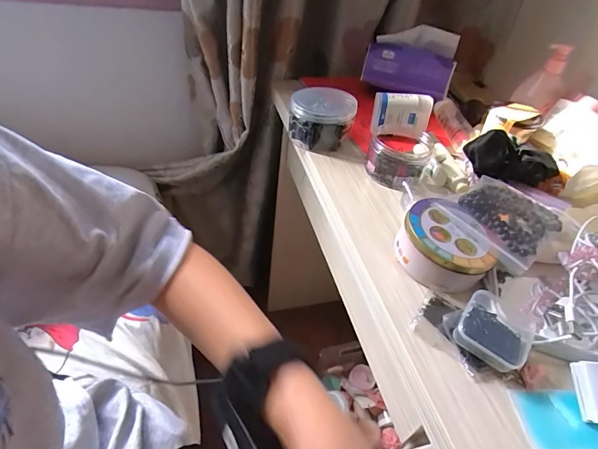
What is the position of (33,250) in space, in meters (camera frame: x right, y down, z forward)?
(-0.166, 0.016, 0.223)

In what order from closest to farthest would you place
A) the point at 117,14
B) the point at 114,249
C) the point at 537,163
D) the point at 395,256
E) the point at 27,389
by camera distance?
the point at 114,249 → the point at 27,389 → the point at 395,256 → the point at 537,163 → the point at 117,14

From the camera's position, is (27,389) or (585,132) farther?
(585,132)

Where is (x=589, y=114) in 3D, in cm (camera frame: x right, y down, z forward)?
(44.6, -16.9, 54.8)

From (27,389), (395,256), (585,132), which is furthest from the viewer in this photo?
(585,132)

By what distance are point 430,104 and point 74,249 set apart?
1.639ft

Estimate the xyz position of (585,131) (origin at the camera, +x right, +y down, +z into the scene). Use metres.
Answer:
(0.448, -0.146, 0.560)

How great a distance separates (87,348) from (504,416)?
553mm

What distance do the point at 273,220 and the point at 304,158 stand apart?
0.40 meters

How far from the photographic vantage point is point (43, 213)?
218mm

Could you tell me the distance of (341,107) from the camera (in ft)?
1.63

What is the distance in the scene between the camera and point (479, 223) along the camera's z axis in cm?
37.4

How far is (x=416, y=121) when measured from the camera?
55.3cm

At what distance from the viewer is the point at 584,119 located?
0.55 metres

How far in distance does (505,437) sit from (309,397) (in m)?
0.18

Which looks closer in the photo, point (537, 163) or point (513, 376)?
point (513, 376)

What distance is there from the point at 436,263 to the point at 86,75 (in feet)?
3.11

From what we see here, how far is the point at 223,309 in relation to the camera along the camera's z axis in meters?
0.24

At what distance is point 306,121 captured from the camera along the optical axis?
0.51 metres

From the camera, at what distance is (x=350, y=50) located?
88.6 cm

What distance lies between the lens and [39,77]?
0.90 m

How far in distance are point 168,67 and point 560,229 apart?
804 millimetres

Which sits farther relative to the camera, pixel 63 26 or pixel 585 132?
pixel 63 26
